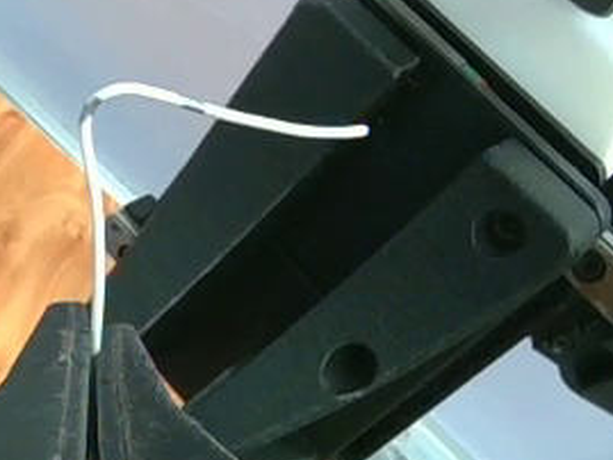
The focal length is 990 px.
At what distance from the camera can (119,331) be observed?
132mm

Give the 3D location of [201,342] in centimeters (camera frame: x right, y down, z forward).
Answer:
(-2.1, 2.2, 19.2)

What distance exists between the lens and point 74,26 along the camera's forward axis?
2.502 ft

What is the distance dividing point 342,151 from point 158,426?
88mm

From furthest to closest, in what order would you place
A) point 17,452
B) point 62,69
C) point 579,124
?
1. point 62,69
2. point 579,124
3. point 17,452

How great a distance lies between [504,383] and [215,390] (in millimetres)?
717

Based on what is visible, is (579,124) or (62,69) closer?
(579,124)

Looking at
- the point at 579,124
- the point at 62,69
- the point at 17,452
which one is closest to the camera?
the point at 17,452

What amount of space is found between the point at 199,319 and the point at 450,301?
0.158 ft

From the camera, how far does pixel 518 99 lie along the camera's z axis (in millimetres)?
179

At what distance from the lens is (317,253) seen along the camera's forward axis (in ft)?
0.605

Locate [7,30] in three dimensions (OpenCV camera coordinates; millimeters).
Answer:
(-246, -165, 781)

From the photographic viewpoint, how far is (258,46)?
28.96 inches

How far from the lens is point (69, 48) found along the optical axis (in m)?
0.776

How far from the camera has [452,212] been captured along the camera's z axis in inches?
6.54

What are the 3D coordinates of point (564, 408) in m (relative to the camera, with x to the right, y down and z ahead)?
(0.200, 0.144, 0.854)

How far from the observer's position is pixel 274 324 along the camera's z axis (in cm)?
18.9

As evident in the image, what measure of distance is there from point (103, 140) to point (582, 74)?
2.226 ft

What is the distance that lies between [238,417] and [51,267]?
539mm

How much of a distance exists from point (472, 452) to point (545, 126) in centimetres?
76.6

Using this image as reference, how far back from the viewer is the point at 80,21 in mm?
759
